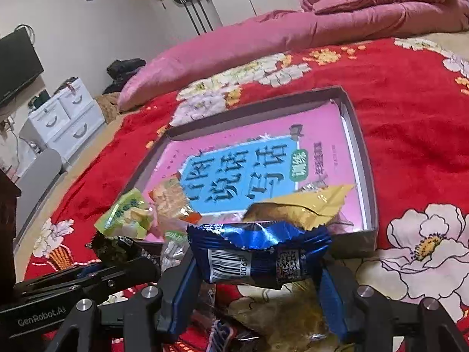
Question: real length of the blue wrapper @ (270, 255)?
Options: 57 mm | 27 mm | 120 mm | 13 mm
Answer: 57 mm

